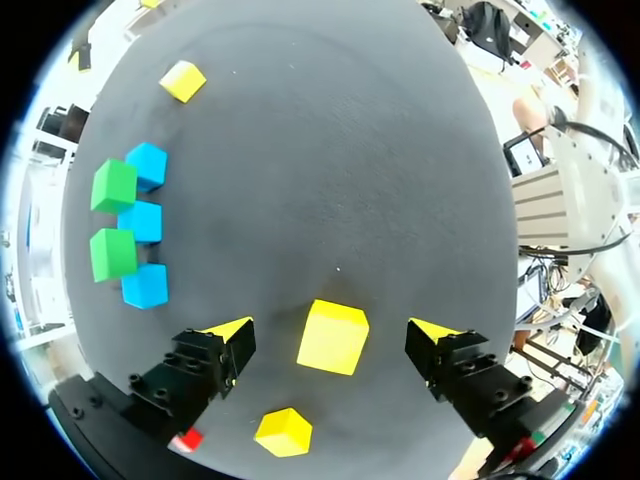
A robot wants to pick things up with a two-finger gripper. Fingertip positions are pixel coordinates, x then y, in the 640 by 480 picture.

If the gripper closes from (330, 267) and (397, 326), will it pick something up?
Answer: No

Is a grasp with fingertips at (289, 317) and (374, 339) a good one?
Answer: Yes

